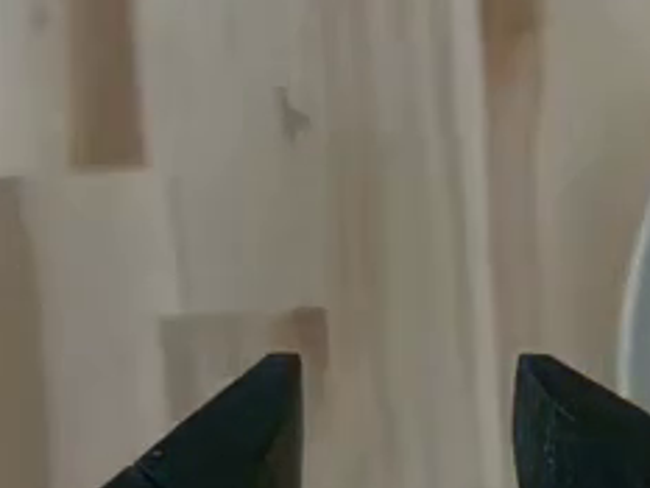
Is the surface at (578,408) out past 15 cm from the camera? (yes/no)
No
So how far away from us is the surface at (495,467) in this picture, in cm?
It's 24.2 cm away.
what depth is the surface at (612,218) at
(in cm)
The depth is 23.6 cm.
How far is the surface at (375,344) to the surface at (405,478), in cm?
Looks like 3.7 cm.
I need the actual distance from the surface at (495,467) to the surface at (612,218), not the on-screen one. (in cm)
~7.3 cm
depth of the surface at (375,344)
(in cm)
The surface at (375,344) sits about 24.0 cm away.
